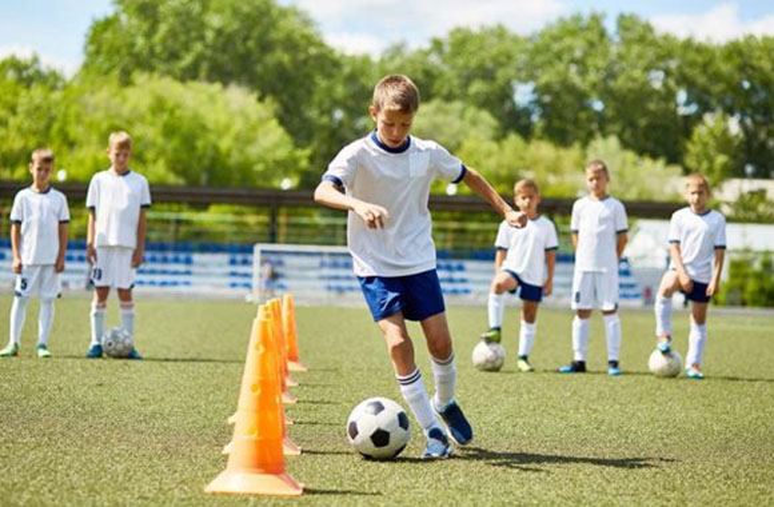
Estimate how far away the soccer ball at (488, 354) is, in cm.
1218.0
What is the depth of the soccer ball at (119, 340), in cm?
1217.2
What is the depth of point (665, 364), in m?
11.852
